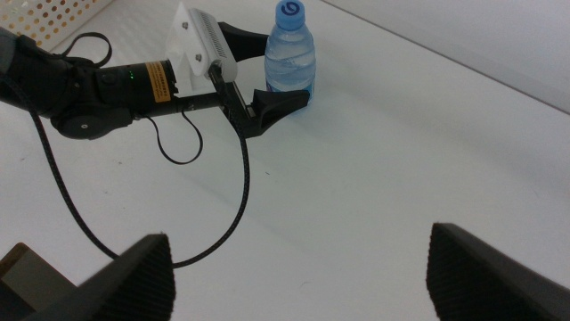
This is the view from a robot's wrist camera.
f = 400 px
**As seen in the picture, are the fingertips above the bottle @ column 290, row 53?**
No.

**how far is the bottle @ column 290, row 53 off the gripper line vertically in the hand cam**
Up by 2.9 centimeters.

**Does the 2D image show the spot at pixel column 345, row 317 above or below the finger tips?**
Below.

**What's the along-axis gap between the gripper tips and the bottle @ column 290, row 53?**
Roughly 38.6 centimeters.

